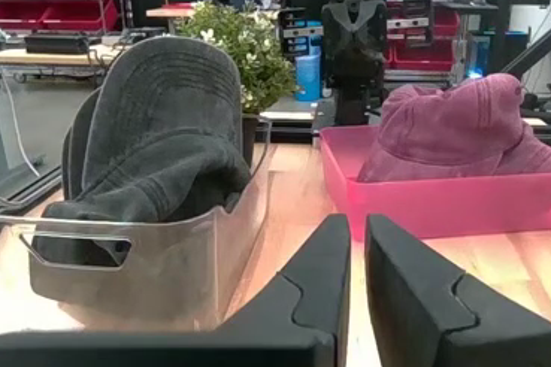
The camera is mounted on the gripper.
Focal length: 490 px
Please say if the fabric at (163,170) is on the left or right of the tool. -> Left!
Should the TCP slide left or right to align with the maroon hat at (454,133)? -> That's right.
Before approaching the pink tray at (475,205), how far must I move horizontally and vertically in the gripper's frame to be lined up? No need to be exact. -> To center the pink tray at (475,205) on the tool axis, the gripper moves 6 in to the right and 7 in down.
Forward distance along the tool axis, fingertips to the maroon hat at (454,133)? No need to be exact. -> 15 in more.
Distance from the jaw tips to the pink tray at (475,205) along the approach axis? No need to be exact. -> About 14 in, forward only.
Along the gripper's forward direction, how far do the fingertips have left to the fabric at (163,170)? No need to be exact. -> 9 in more.
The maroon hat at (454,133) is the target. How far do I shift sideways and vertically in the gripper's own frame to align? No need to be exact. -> In the end effector's frame, pointing the fingers straight at the maroon hat at (454,133) calls for a shift of 5 in to the right and 4 in down.
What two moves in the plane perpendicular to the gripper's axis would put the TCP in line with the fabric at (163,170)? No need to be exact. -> In the tool frame, pointing the fingers straight at the fabric at (163,170) calls for a shift of 5 in to the left and 3 in down.
